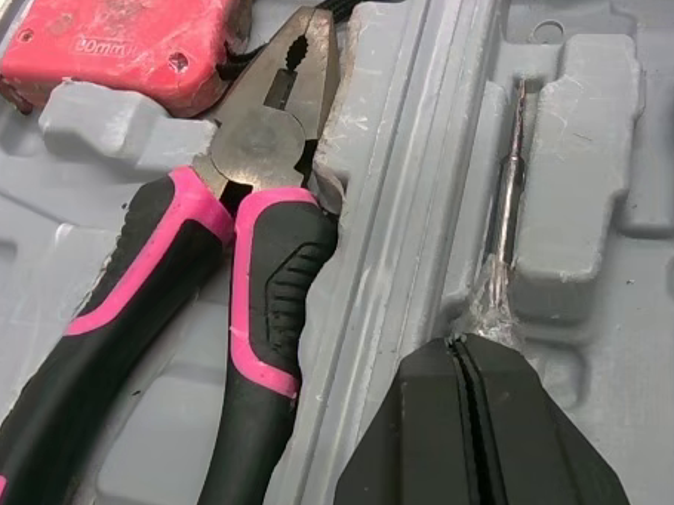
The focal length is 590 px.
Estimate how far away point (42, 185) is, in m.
0.147
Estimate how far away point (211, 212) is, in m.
0.124
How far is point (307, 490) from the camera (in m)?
0.101
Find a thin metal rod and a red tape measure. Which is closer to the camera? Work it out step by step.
Thin metal rod: pixel (507, 187), depth ≈ 12.0 cm
Red tape measure: pixel (129, 25), depth ≈ 14.9 cm
Depths: 12.0 < 14.9
Closer to the camera: thin metal rod
